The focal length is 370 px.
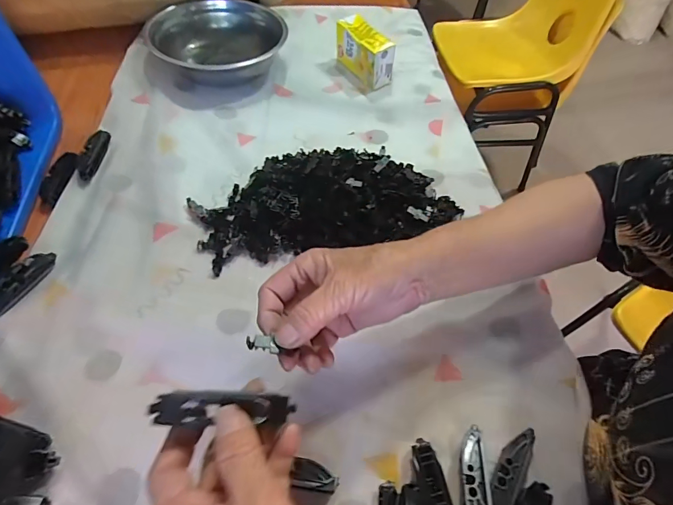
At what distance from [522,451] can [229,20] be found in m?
0.706

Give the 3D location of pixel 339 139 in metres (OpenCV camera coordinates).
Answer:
(0.005, -0.158, 0.513)

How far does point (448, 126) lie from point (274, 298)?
0.396m

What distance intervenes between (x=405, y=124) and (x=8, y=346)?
513 mm

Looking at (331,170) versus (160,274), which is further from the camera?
(331,170)

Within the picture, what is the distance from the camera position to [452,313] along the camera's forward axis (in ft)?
1.206

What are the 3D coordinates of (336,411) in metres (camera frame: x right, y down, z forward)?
(0.001, 0.136, 0.328)

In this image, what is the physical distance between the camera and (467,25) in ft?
3.395

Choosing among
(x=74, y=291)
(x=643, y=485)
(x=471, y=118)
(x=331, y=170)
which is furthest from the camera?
(x=471, y=118)

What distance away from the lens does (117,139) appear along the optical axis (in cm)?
50.0

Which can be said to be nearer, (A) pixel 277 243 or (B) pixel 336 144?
(A) pixel 277 243

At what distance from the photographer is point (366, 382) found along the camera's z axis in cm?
33.9

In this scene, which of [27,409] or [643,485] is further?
[27,409]

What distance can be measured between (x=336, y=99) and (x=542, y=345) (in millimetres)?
429

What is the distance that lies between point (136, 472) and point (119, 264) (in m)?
0.194

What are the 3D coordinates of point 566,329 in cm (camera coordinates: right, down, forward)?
(53.1, 17.7, 84.3)

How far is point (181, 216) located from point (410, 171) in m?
0.280

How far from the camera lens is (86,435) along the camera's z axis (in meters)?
0.317

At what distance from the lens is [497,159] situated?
111.1cm

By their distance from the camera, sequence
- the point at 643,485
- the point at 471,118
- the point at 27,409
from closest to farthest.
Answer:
1. the point at 643,485
2. the point at 27,409
3. the point at 471,118

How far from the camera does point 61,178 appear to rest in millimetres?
451

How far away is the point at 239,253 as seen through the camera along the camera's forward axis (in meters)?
0.415

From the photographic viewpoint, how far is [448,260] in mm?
281
